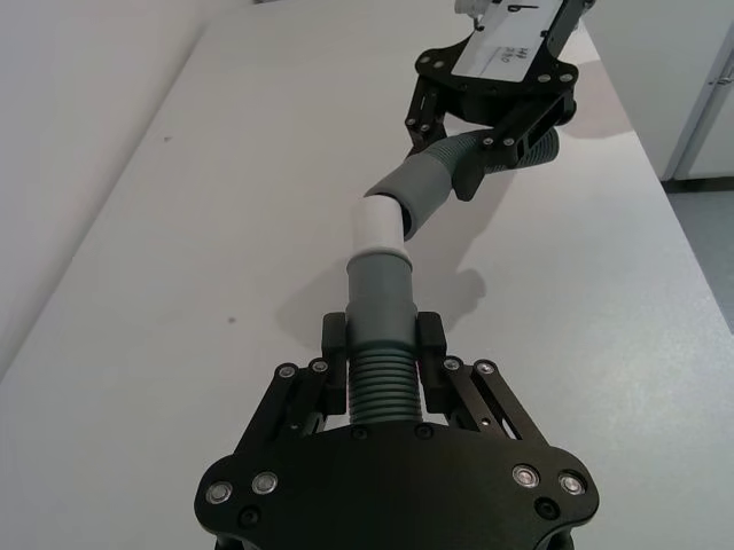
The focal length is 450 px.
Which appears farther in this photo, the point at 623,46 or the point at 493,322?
the point at 623,46

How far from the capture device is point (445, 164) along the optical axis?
193mm

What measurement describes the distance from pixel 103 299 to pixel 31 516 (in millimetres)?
146

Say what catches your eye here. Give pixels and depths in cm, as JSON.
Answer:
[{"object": "sleeve", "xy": [419, 188], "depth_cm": 18.3}]

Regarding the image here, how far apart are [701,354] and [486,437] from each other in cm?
24.9

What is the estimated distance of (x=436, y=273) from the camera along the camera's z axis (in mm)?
327

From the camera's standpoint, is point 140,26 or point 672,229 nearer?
point 672,229

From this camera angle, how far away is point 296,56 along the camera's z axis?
24.55 inches

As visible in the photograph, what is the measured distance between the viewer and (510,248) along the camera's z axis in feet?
1.12

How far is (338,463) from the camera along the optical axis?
3.74 inches

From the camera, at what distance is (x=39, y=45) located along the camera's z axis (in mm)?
390

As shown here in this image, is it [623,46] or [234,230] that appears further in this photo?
[623,46]

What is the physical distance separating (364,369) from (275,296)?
7.60 inches

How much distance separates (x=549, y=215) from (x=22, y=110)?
44.1 centimetres

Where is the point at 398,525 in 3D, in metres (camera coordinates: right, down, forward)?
(0.006, 0.045, 0.081)

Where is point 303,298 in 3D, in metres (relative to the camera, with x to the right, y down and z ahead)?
(-0.044, 0.015, 0.320)

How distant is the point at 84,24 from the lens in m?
0.44

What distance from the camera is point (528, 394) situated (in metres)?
0.26
